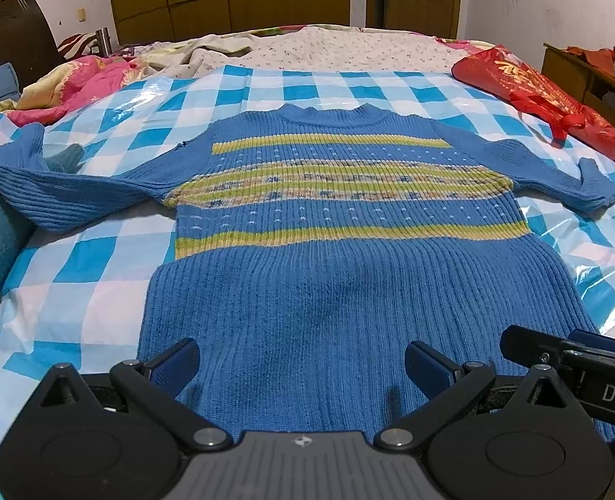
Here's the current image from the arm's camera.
what is distance of the blue ribbed sweater at (334, 246) to the camera
(A) 18.1 inches (B) 8.8 inches

(B) 8.8 inches

how much farther is the point at (421, 181) compared to the point at (226, 244)
(A) 2.6 inches (B) 8.1 inches (C) 4.6 inches

(A) 2.6 inches

Which one's nearer, the red bag at (538, 96) or the point at (37, 364)?
(A) the red bag at (538, 96) (B) the point at (37, 364)

(B) the point at (37, 364)

Which object has the greater depth, the point at (233, 199) or the point at (390, 15)?
(A) the point at (233, 199) (B) the point at (390, 15)

(B) the point at (390, 15)

The point at (515, 276) closer than 5 inches to the lens?
(A) No (B) Yes

(A) No

Depth estimate for the point at (236, 198), please.
(A) 11.3 inches (B) 21.5 inches (C) 5.9 inches (D) 41.0 inches

(A) 11.3 inches

how far the blue ribbed sweater at (334, 246) from the red bag at (538, 96)
(A) 24.3 inches (B) 59.6 inches (C) 15.5 inches (D) 38.0 inches

(A) 24.3 inches

